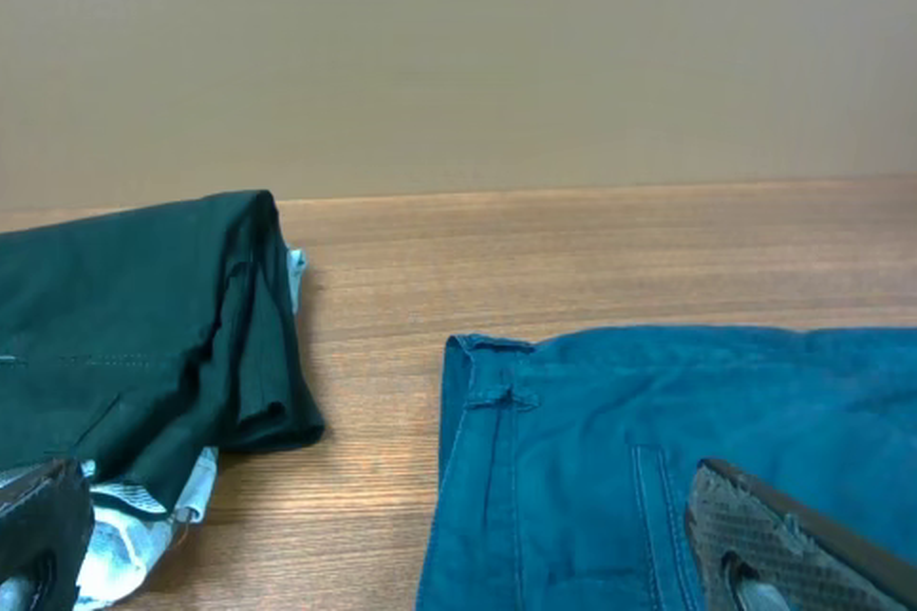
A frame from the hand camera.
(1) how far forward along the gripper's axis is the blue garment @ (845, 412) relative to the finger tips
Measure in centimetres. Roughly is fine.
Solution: Around 19 centimetres
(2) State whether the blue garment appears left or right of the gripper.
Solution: Right
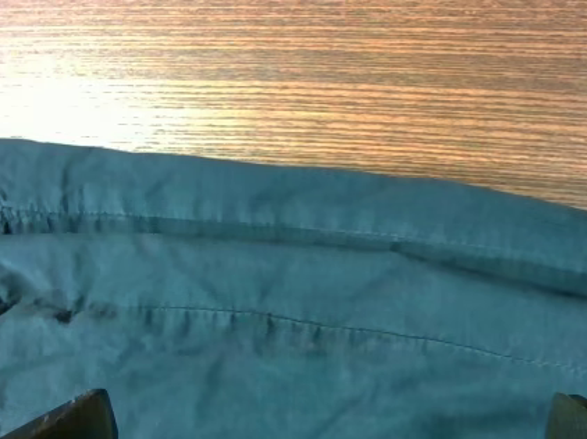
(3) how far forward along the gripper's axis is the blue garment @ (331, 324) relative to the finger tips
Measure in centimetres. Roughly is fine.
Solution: Around 8 centimetres
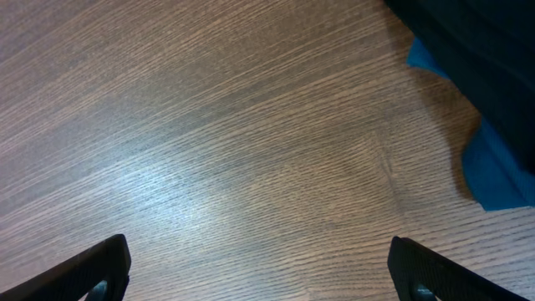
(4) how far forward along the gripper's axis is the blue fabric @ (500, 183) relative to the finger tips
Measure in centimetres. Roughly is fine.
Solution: Around 6 centimetres
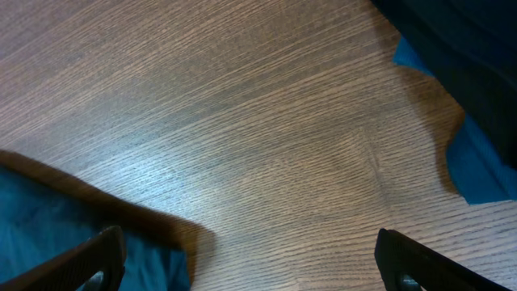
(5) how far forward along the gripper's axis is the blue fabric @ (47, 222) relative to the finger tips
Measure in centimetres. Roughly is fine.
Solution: Around 12 centimetres
